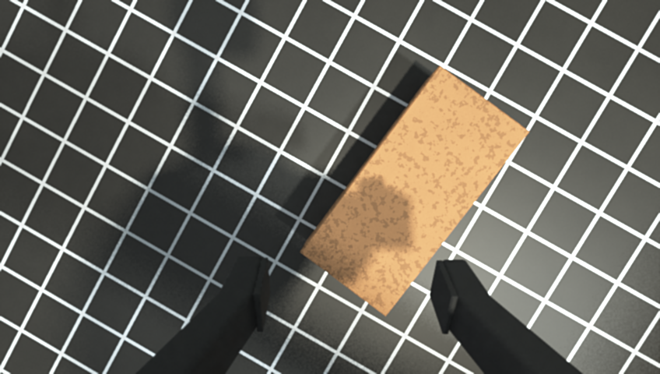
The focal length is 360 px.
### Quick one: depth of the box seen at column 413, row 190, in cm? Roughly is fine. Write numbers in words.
Twenty centimetres

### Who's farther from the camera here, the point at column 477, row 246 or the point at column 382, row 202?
The point at column 477, row 246

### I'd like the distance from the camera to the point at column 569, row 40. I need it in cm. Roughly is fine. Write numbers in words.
Twenty-three centimetres

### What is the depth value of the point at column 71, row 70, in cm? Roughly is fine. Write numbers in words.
Twenty-four centimetres

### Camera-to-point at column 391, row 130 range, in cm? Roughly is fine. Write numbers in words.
Twenty centimetres

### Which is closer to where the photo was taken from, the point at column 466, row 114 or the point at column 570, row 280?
The point at column 466, row 114

